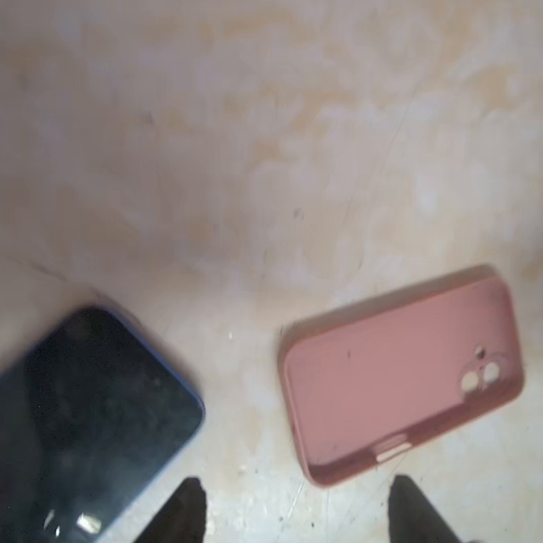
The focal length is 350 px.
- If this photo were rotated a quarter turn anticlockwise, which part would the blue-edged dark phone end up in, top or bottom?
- Bottom.
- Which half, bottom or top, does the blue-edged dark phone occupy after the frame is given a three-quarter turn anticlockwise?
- Top.
